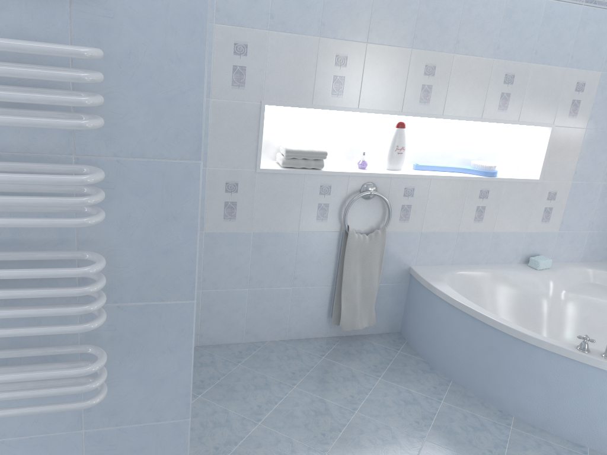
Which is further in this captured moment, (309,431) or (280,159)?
(280,159)

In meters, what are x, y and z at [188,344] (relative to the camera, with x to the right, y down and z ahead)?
(-0.28, 0.28, 1.26)

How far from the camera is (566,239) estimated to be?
3453 mm

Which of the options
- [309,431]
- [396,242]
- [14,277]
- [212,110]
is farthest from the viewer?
[396,242]

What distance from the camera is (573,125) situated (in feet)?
10.4

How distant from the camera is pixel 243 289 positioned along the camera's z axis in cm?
287

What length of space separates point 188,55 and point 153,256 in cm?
44

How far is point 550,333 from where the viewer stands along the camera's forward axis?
10.5ft

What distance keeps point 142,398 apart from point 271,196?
1589 mm

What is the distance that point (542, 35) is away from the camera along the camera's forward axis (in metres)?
2.90

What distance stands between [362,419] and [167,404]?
4.51ft

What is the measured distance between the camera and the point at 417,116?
283 centimetres

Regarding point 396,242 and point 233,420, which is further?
point 396,242

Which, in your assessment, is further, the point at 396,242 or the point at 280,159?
the point at 396,242

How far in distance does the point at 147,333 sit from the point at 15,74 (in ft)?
2.06

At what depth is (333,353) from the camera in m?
2.96

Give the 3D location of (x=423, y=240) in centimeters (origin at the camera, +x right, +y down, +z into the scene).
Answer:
(71, 8, 311)

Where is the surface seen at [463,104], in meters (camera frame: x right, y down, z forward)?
(0.88, -0.68, 2.90)

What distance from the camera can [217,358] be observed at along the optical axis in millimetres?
2796

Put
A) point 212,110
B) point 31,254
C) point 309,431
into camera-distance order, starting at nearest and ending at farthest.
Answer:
1. point 31,254
2. point 309,431
3. point 212,110

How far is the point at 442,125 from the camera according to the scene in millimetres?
3117

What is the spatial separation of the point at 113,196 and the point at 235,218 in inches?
63.7

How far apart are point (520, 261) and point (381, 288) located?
98 cm
